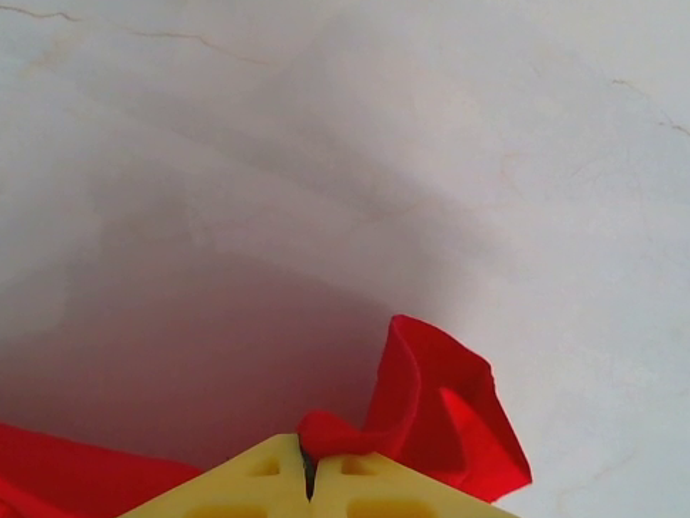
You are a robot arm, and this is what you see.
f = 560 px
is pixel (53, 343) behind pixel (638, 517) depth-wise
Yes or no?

no

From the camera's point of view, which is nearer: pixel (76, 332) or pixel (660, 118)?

pixel (76, 332)

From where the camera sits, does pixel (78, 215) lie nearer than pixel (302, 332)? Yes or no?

yes

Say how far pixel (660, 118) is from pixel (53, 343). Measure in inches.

10.8 inches

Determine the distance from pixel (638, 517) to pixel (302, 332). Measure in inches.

8.1 inches

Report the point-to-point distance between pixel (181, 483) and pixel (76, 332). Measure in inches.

2.5 inches

